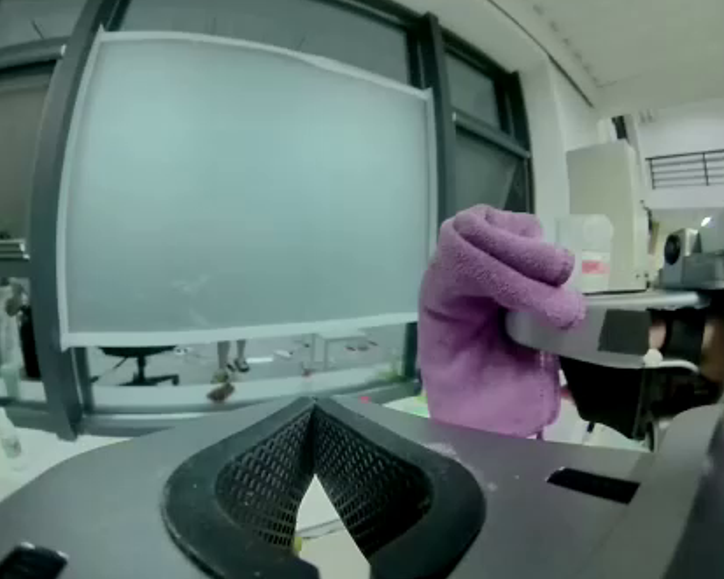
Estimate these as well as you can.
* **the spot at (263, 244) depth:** 95.9 cm.
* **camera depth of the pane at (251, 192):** 90.1 cm.
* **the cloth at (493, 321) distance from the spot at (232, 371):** 114.1 cm.
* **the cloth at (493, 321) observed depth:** 14.4 cm.
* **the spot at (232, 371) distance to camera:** 103.6 cm.
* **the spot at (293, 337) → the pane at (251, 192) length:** 65.5 cm.
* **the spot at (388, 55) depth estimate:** 115.1 cm.
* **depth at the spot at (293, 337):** 115.6 cm.
